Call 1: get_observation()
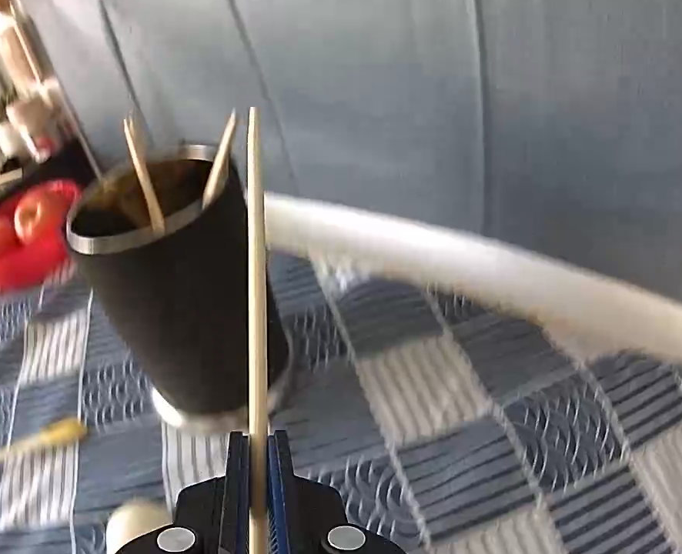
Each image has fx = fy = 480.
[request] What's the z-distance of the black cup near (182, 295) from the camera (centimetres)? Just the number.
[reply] 23.9
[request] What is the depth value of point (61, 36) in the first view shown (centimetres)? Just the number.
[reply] 48.9
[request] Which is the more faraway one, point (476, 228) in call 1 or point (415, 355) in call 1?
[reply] point (476, 228) in call 1
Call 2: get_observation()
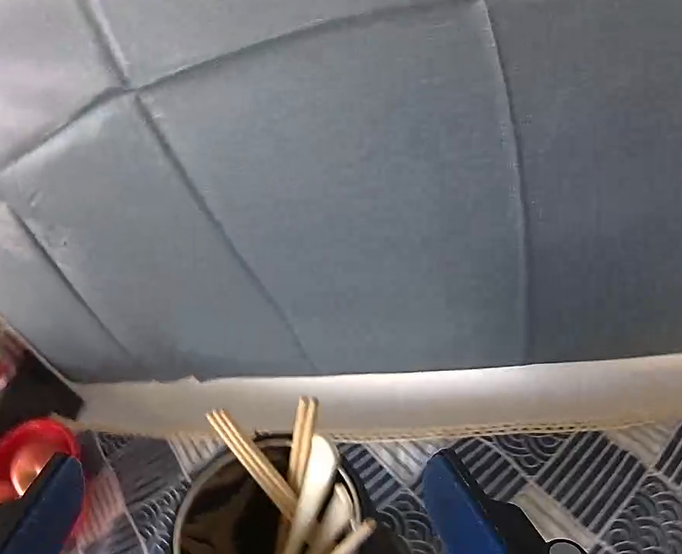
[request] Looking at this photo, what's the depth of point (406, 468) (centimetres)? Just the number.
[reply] 36.7
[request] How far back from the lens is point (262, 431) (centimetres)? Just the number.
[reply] 43.4
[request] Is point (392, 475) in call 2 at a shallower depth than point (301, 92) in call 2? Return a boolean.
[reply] false
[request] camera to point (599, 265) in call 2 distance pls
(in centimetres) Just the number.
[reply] 30.1
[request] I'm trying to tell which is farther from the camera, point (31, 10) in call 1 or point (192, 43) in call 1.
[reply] point (31, 10) in call 1
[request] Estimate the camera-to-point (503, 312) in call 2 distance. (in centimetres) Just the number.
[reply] 35.1
